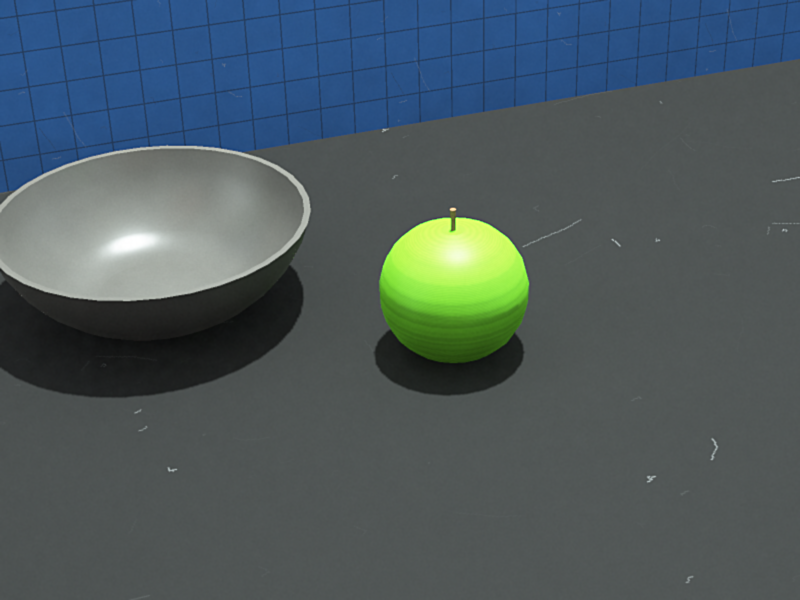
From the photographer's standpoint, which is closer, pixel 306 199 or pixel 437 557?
pixel 437 557

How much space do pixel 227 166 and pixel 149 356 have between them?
12.3cm

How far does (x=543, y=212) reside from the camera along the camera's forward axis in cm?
82.2

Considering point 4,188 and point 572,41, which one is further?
point 572,41

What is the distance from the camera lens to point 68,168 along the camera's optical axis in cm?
78.1

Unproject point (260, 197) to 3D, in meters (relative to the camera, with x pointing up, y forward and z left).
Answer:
(0.051, 0.780, 0.070)

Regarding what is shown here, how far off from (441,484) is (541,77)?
60.3 cm

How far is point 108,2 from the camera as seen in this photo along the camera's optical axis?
1.040 m

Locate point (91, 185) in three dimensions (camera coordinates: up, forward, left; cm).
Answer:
(5.8, 78.8, 15.6)

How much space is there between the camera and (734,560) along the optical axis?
1.922ft

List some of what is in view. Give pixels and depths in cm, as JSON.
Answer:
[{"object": "bowl", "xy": [152, 239], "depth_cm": 79.2}]

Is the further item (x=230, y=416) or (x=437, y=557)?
(x=230, y=416)

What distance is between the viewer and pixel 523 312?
0.690 m

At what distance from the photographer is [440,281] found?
667 mm

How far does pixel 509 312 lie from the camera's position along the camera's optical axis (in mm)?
677

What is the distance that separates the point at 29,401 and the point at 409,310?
0.567 ft

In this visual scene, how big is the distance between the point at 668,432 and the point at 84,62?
0.560 meters

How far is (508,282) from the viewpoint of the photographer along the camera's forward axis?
0.675 m
